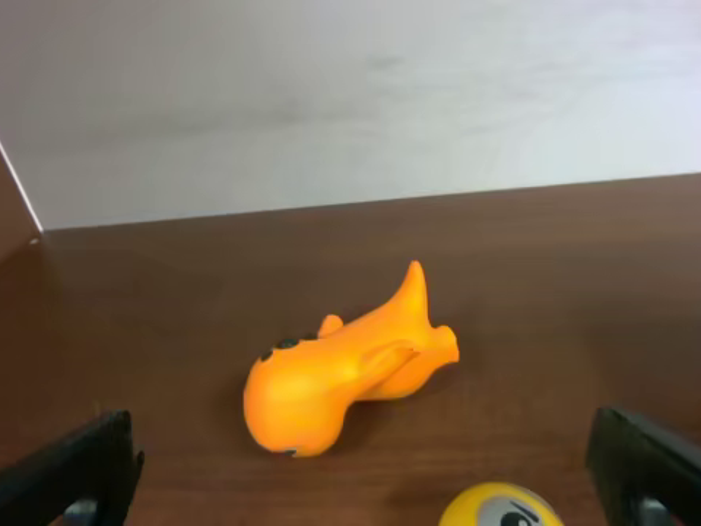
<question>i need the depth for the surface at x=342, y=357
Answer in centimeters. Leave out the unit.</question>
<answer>28.2</answer>
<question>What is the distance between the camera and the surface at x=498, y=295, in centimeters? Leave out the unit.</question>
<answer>41.1</answer>
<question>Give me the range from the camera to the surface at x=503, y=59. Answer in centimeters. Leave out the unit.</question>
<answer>52.9</answer>
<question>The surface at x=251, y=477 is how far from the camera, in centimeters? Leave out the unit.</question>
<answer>29.0</answer>
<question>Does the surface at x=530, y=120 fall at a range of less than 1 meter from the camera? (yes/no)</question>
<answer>Yes.</answer>
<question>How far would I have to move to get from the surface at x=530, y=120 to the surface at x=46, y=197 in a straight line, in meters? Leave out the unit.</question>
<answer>0.668</answer>
